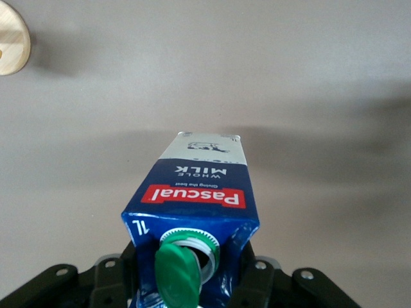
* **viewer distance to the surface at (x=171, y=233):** 12.6 centimeters.
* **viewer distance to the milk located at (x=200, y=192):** 14.8 centimeters.
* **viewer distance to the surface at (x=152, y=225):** 12.6 centimeters.
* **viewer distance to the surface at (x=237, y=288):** 9.0 centimeters.
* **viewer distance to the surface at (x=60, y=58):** 46.2 centimeters.
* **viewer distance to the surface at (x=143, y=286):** 13.3 centimeters.
